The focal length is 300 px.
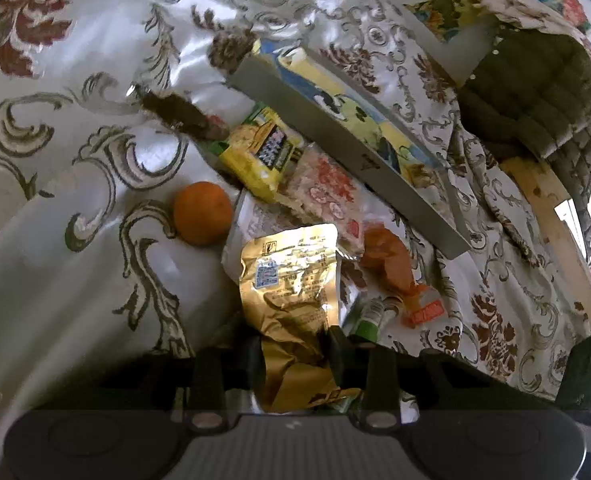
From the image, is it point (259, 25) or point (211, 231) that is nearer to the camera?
point (211, 231)

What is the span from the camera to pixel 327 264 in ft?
0.46

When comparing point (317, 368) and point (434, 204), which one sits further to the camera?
point (434, 204)

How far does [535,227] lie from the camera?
536 mm

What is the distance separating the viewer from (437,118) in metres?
0.66

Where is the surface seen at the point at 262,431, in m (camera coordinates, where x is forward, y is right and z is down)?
(0.053, -0.007, 0.040)

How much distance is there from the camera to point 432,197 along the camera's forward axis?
0.37 m

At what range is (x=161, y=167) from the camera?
0.15m

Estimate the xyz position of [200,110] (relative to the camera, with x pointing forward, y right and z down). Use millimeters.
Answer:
(196, -69, -96)

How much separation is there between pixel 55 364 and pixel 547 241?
0.82 metres

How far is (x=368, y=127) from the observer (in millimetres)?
450

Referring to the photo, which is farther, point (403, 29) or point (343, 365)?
point (403, 29)

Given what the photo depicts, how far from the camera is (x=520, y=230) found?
51.4 centimetres

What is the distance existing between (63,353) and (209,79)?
257 mm

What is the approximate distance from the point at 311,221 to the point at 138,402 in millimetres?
169

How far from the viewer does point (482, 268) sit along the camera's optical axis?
0.41 meters

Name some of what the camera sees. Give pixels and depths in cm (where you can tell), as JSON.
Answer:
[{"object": "dark quilted jacket", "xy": [531, 105]}, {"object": "gold foil snack pouch", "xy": [291, 277], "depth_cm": 13.9}, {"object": "shiny floral cloth", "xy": [71, 165]}, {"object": "yellow packet", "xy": [261, 153], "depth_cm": 20.9}, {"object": "orange fruit", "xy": [203, 213], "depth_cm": 14.6}]

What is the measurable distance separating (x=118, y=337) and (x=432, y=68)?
921 mm
